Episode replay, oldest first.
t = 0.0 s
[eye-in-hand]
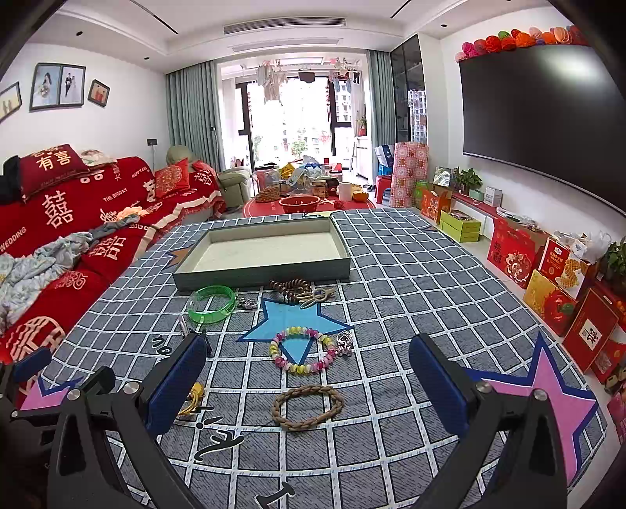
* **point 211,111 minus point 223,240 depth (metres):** 2.25
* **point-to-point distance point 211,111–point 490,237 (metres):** 3.77
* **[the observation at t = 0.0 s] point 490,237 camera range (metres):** 1.56
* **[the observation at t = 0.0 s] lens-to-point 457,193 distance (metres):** 2.03
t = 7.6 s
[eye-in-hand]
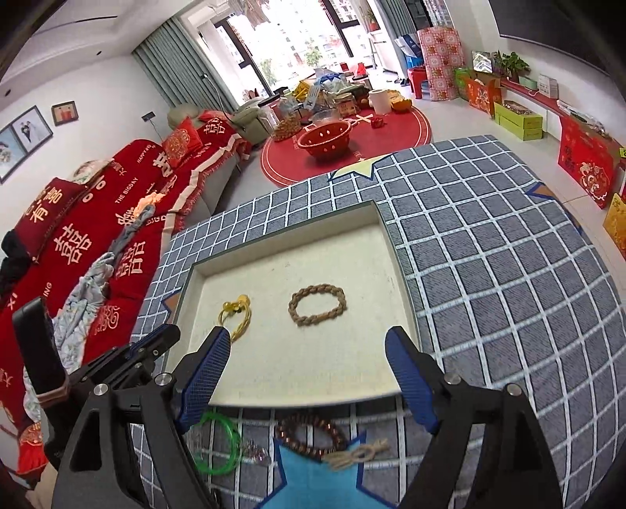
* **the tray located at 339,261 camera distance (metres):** 0.28
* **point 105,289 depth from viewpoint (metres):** 0.82
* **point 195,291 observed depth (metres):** 0.34
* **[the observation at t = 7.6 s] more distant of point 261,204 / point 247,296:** point 261,204
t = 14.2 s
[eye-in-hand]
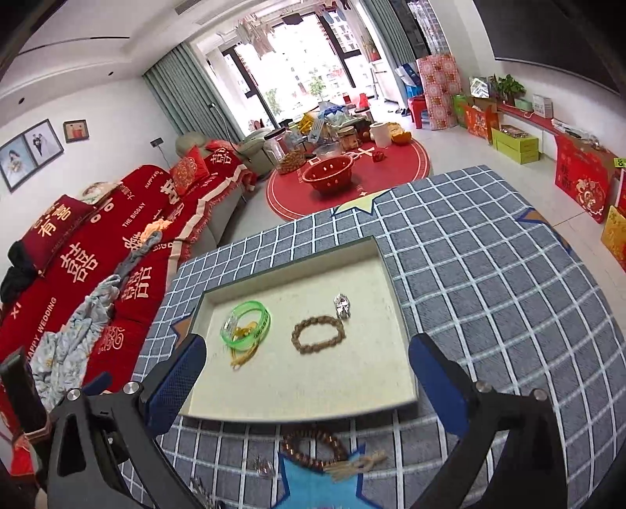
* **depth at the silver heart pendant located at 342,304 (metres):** 0.28
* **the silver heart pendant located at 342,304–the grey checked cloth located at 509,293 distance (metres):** 0.20
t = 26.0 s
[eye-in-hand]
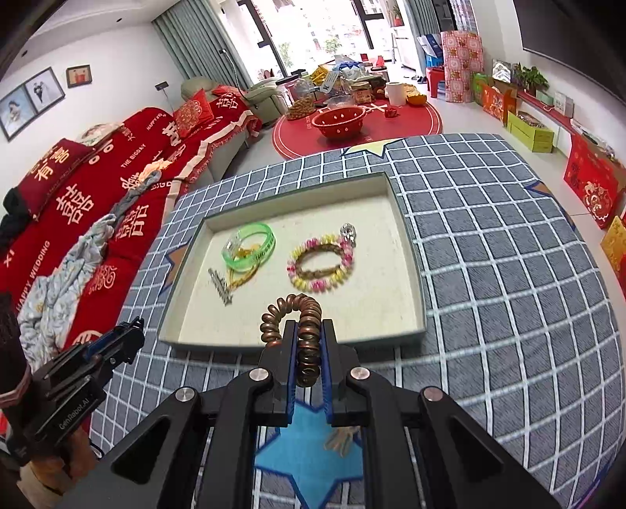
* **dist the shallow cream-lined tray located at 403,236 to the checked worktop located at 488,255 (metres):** 0.10
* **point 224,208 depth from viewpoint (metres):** 0.43
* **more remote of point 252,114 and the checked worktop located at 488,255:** point 252,114
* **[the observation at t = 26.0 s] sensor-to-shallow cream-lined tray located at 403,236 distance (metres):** 0.24
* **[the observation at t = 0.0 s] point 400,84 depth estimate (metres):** 2.46
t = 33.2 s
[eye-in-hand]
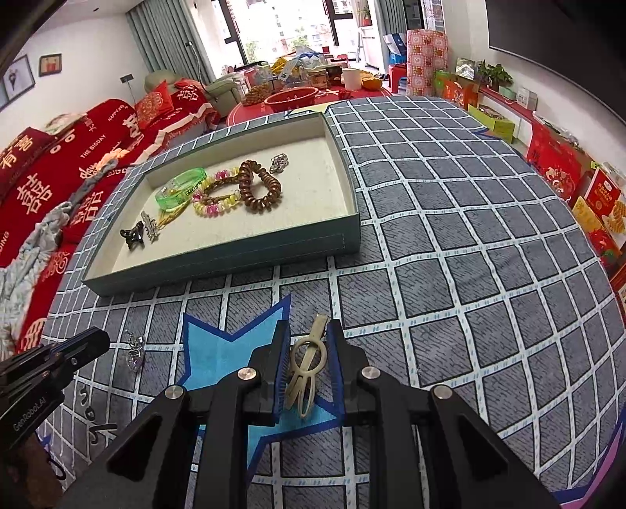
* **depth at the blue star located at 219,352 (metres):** 0.14
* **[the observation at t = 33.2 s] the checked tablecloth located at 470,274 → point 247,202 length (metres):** 0.19
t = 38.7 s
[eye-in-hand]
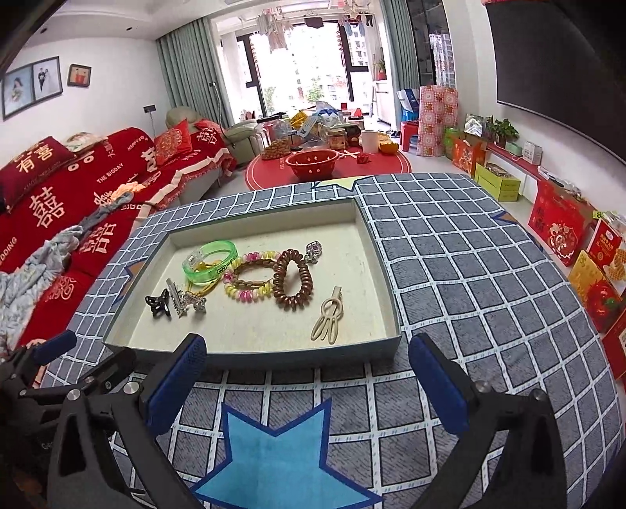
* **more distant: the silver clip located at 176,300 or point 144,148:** point 144,148
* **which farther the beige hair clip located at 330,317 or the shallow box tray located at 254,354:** beige hair clip
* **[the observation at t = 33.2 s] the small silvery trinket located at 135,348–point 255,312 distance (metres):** 0.12
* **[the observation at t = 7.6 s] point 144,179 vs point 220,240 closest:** point 220,240
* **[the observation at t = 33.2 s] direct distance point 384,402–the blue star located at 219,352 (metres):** 0.12
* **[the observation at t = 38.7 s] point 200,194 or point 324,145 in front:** point 324,145
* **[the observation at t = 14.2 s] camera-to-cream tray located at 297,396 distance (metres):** 0.22
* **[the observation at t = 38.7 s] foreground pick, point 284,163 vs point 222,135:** point 284,163
